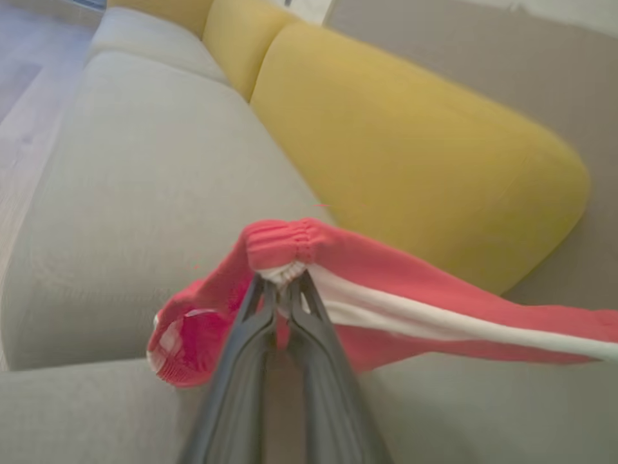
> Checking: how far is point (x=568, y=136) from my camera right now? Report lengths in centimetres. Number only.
68.9
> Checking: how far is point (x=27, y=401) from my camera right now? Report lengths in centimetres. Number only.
20.8
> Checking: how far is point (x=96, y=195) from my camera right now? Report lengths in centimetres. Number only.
42.8
